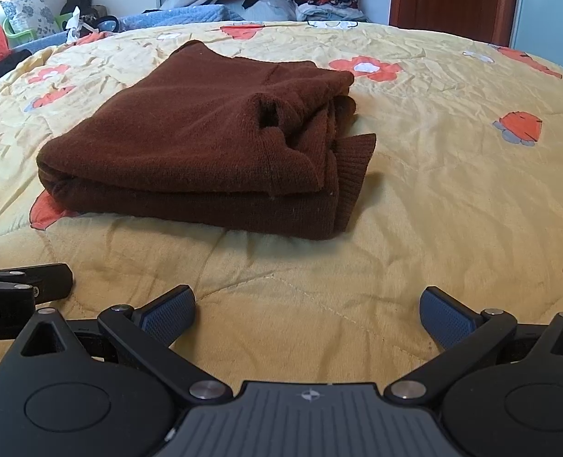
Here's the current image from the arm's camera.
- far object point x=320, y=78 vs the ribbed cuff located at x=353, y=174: point x=320, y=78
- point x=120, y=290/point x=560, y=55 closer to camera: point x=120, y=290
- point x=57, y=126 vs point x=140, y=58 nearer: point x=57, y=126
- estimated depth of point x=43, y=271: 0.137 m
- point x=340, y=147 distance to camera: 0.192 m
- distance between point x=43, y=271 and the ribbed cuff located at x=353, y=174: 0.170 m
